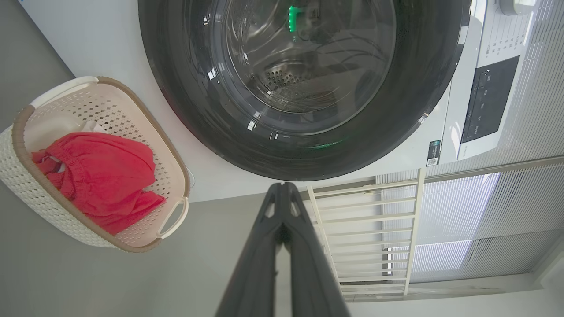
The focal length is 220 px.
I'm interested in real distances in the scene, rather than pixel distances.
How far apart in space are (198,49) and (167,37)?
0.161ft

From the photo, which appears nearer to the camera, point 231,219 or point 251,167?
point 251,167

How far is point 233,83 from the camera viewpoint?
0.440m

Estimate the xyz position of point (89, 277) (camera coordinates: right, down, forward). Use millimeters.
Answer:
(-391, 216, 413)

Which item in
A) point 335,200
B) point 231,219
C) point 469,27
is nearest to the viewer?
point 469,27

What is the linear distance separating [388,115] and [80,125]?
62.4cm

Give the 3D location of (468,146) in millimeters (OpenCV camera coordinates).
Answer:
(407, -53, 458)

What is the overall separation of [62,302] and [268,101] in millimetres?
543

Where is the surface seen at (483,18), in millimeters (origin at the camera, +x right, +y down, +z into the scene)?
(324, -248, 323)

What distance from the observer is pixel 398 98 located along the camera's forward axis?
1.243 feet

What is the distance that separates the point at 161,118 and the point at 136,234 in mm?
256

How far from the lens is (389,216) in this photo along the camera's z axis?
5.872 ft

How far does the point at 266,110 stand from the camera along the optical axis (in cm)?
47.2

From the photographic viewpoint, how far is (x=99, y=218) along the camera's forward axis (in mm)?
372

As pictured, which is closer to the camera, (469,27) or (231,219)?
(469,27)

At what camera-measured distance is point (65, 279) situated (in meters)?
0.371

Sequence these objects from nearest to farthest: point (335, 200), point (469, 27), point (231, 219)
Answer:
point (469, 27) < point (231, 219) < point (335, 200)

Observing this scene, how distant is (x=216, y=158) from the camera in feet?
1.727

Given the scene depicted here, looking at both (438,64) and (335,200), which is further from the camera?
(335,200)

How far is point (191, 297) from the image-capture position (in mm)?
676

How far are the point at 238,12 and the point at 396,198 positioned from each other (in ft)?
5.814

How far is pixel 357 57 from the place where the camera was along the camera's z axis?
394 millimetres

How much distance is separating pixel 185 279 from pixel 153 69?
1.997ft
